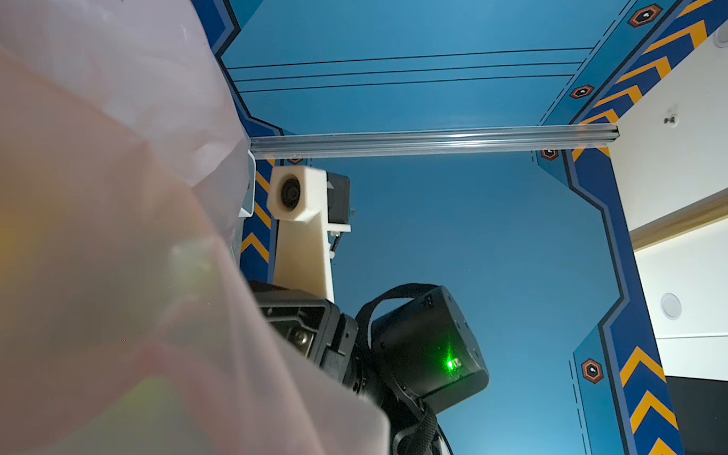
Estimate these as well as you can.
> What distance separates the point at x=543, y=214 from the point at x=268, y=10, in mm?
756 mm
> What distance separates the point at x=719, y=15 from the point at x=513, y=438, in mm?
819 mm
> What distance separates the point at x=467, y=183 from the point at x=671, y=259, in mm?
1884 mm
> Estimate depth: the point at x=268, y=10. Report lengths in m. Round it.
0.59 m
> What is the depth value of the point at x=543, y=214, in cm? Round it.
91 cm
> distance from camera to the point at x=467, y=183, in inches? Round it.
37 in
